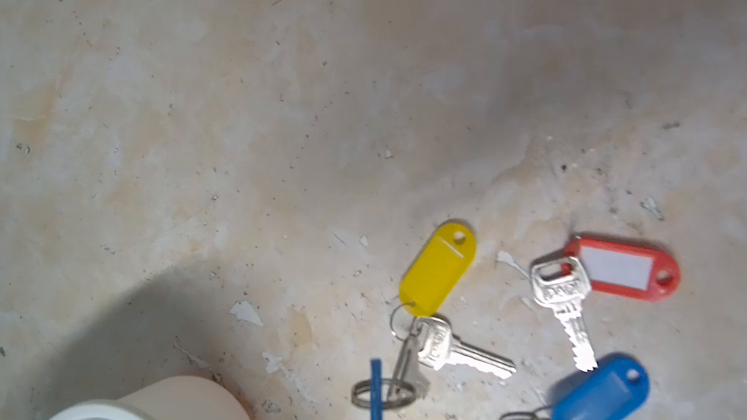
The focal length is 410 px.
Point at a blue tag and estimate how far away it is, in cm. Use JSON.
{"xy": [614, 390], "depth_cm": 18.6}
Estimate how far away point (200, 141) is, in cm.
23.1
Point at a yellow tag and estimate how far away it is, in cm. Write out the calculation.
Location: (439, 268)
Endpoints: (408, 311), (467, 226)
Apparent size = √((467 − 408)² + (311 − 226)²) = 103 px
Physical size ≈ 4.8 cm
Depth = focal length × physical size / apparent size = 410 × 4.8 / 103 = 19.1 cm
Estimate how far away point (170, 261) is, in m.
0.238
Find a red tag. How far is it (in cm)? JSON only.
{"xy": [635, 270], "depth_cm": 18.4}
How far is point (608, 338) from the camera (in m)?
0.190
